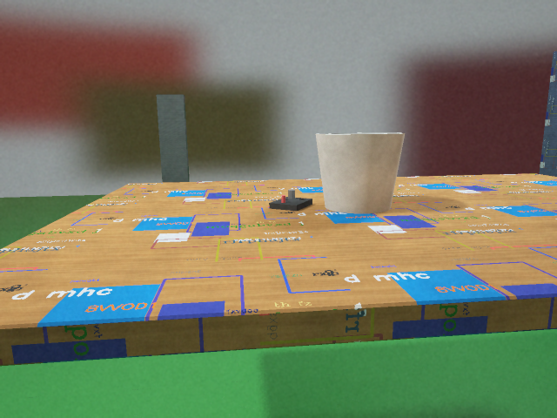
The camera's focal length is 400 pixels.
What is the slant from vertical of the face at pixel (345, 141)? Around 8°.
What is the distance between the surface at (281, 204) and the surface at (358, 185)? Around 125 mm.
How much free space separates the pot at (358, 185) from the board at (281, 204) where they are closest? Around 23 mm.
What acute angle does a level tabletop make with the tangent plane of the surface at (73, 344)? Around 90°.
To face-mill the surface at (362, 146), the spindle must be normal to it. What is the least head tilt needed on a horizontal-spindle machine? Around 8°.
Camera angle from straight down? Around 79°.
